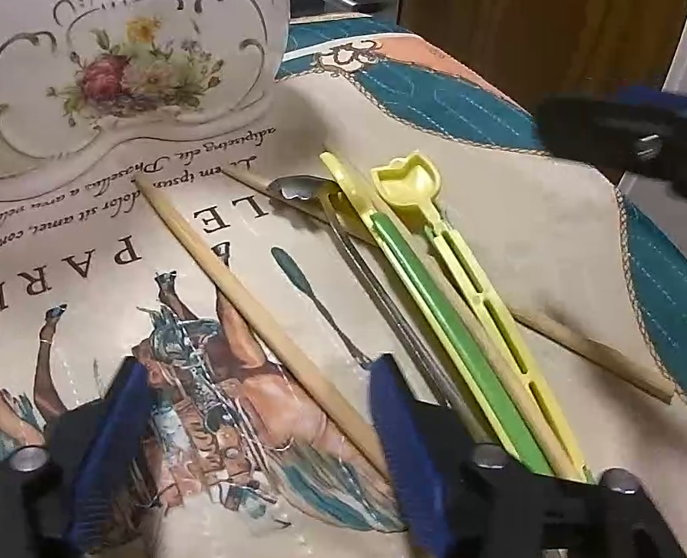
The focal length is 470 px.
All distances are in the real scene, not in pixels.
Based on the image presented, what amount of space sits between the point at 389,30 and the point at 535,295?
0.736 ft

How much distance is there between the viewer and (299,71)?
248mm

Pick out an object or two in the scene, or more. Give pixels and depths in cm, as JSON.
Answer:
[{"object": "wooden chopstick", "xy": [261, 325], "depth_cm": 13.8}, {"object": "floral ceramic holder", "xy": [77, 56], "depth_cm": 13.1}]

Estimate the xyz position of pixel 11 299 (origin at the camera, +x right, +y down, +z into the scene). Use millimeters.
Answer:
(-109, 8, 128)

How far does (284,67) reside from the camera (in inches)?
9.81

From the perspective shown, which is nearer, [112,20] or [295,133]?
[112,20]

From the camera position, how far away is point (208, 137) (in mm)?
198

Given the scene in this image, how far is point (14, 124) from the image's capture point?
5.10 inches

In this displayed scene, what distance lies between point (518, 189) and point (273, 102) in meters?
0.125

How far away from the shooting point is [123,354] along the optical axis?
0.409ft

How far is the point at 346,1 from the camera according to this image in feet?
2.135

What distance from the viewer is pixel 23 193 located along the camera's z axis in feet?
0.517

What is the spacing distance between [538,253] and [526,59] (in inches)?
16.97

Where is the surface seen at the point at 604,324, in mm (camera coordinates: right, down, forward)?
(97, 18, 155)

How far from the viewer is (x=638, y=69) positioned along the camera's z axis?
37.9 cm

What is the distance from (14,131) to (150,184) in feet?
0.191

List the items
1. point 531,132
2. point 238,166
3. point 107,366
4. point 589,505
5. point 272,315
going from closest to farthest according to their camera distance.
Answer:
point 589,505 → point 107,366 → point 272,315 → point 238,166 → point 531,132

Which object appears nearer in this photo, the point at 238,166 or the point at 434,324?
the point at 434,324
